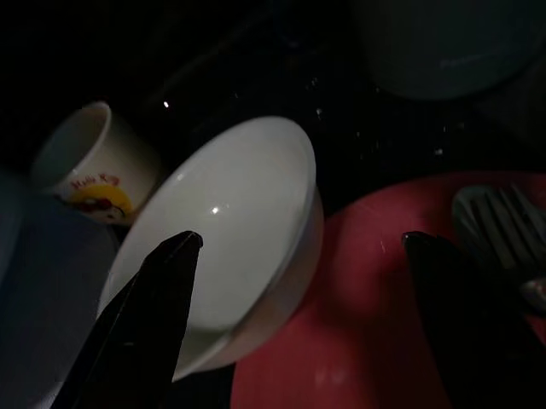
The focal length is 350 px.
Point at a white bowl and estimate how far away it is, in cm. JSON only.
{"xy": [230, 230], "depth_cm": 22.6}
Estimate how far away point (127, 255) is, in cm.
20.0
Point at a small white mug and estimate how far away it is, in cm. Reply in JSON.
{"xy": [90, 165], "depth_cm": 22.5}
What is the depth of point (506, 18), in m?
0.179
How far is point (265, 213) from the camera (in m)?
0.218
